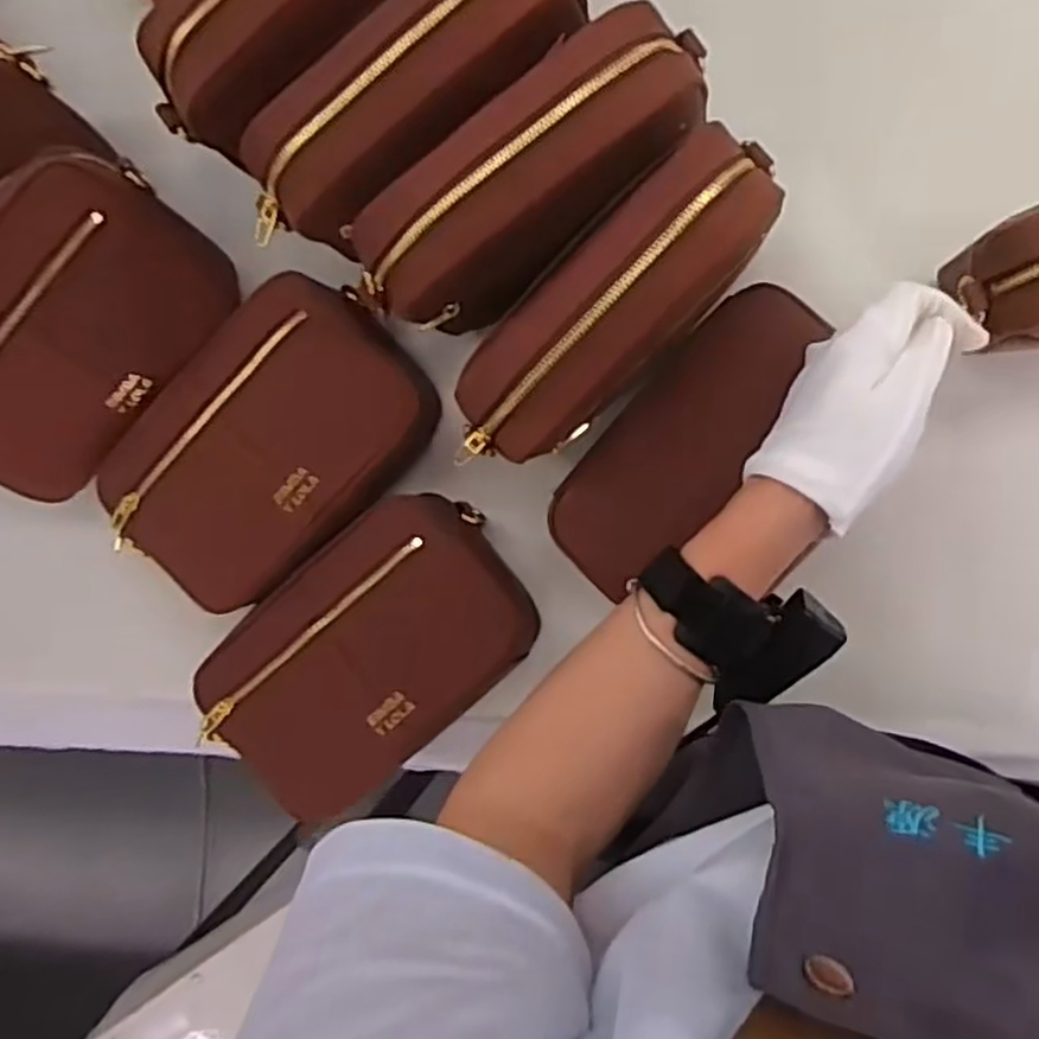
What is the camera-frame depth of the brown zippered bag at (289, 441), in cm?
52.7
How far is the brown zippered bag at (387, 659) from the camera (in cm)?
51.7
